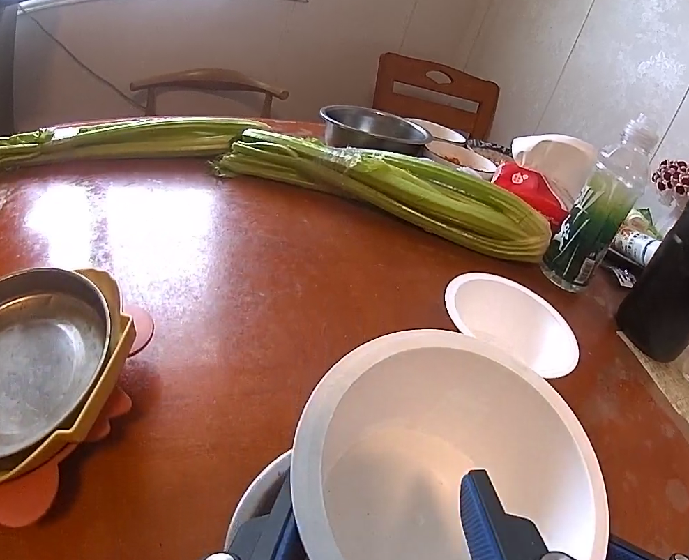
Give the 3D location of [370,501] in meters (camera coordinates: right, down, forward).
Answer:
(0.008, 0.077, 0.136)

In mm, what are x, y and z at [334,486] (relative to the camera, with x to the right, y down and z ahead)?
(-4, 69, 132)

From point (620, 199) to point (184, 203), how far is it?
0.467m

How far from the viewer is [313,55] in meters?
1.289

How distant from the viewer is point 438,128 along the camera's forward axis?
0.721 metres

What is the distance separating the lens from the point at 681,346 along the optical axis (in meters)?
0.383

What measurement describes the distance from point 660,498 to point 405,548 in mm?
274

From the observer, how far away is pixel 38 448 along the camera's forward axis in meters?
0.153

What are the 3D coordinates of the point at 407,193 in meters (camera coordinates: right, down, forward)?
(0.067, -0.096, 0.462)

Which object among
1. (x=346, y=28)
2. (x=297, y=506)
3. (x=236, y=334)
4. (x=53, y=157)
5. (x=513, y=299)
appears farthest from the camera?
(x=346, y=28)

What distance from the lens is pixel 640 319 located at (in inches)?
16.00

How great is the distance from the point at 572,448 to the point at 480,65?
1546 millimetres

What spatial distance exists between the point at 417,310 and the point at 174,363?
0.668 ft

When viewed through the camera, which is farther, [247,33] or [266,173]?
[247,33]

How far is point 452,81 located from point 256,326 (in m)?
1.233

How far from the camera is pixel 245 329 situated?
30.2 centimetres

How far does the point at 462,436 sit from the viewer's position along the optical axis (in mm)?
154

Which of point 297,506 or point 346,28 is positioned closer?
point 297,506

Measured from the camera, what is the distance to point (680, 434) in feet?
1.015

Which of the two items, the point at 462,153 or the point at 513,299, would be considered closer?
the point at 513,299

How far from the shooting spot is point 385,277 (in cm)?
39.5

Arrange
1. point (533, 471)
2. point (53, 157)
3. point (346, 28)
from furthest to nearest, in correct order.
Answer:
point (346, 28) → point (53, 157) → point (533, 471)

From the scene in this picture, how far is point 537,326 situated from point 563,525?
22.5cm
